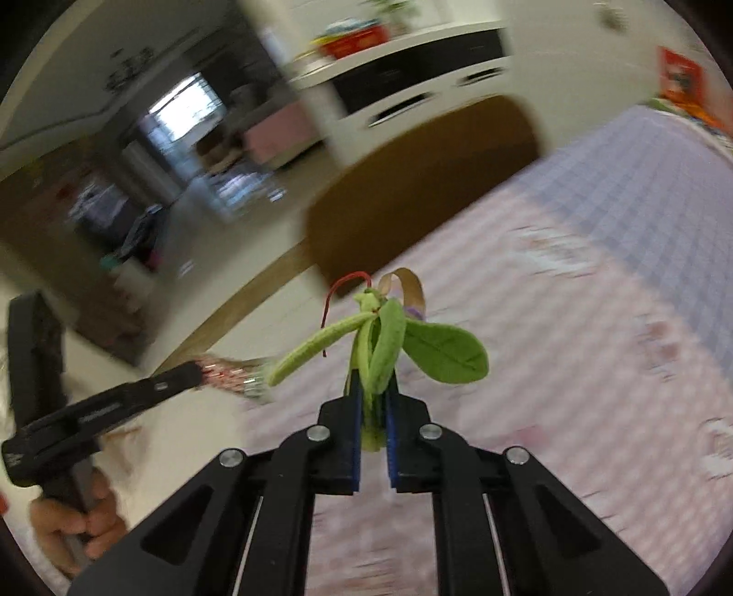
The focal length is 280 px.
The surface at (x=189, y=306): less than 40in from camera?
No.
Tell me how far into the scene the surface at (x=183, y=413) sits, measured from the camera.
131.0cm.
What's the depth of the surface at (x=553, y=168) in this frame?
28.0cm.
